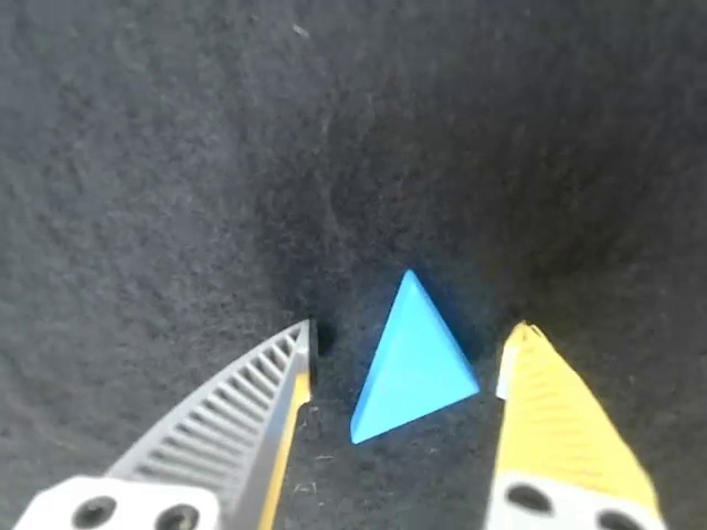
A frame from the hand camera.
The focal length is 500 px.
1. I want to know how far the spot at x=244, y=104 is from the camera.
8.0 cm.
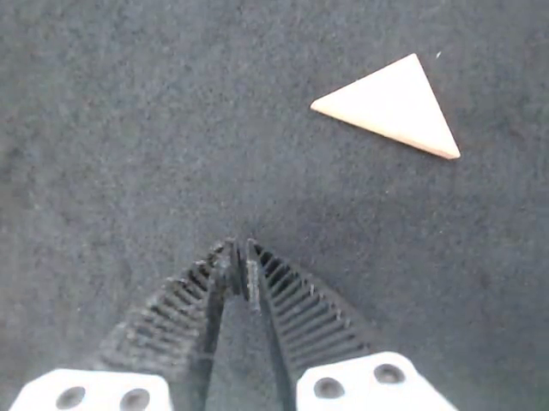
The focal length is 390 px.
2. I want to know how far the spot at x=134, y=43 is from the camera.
12.5 cm.
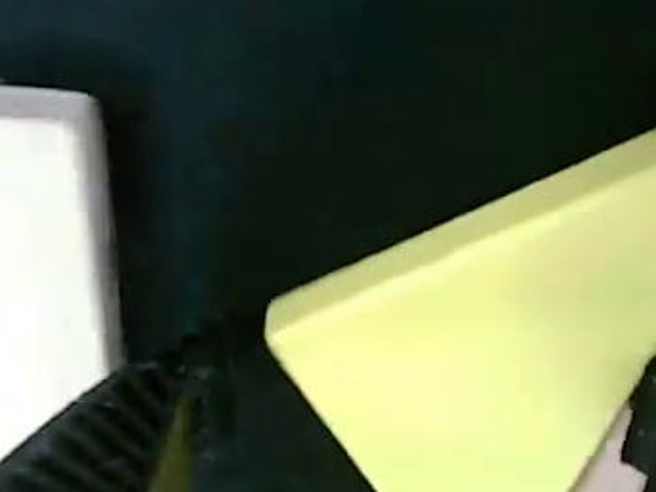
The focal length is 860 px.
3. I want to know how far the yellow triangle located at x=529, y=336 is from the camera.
11.4 cm.
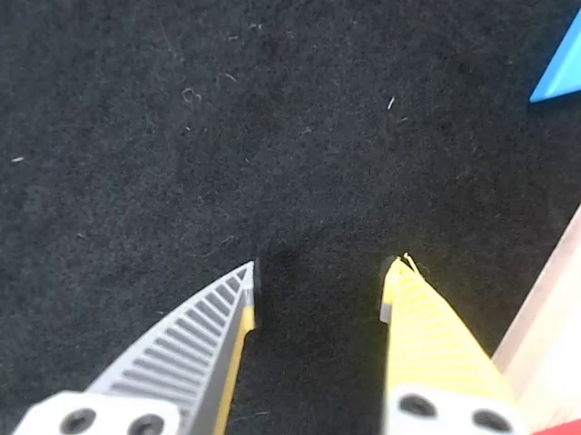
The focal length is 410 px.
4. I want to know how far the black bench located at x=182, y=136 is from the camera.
12.6 cm.
